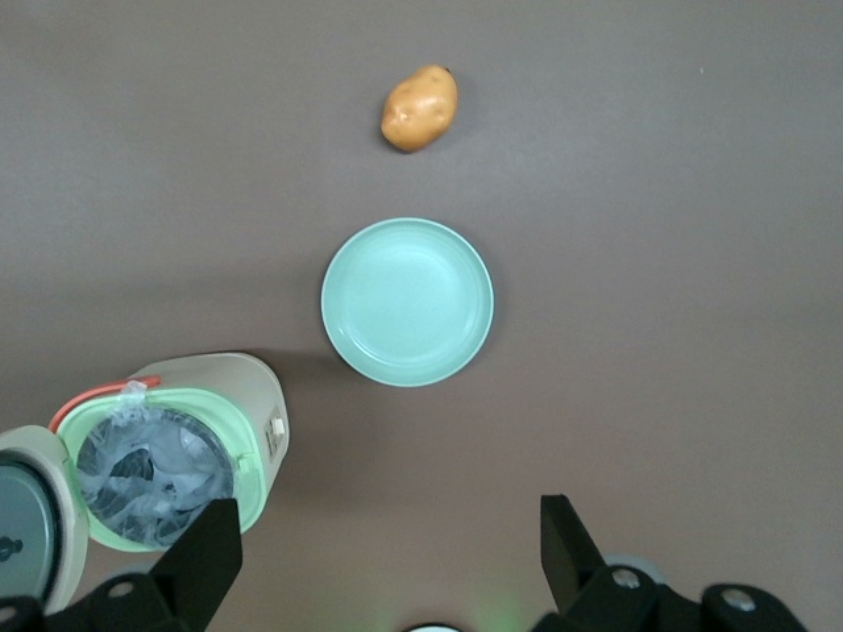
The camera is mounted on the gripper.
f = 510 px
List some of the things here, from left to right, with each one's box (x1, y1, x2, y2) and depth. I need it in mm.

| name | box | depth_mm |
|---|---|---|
| trash bin | [0, 353, 290, 612] | 459 |
| clear plastic bag | [76, 382, 234, 549] | 461 |
| turquoise plate | [321, 219, 494, 387] | 610 |
| brown potato | [381, 65, 458, 151] | 522 |

